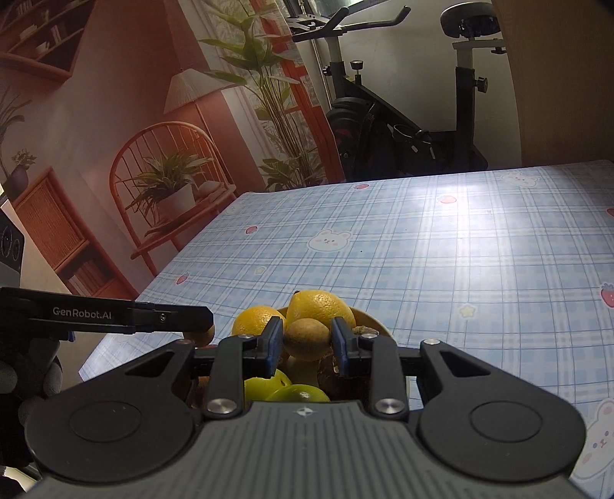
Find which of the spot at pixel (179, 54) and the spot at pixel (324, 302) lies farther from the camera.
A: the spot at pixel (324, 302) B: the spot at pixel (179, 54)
B
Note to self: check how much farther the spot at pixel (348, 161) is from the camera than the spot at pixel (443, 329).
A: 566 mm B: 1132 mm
B
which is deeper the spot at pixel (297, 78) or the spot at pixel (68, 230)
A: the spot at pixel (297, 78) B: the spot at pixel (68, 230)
A
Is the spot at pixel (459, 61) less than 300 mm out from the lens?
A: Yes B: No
B
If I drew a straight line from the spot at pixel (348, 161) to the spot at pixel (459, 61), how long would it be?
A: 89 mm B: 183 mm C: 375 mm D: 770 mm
D
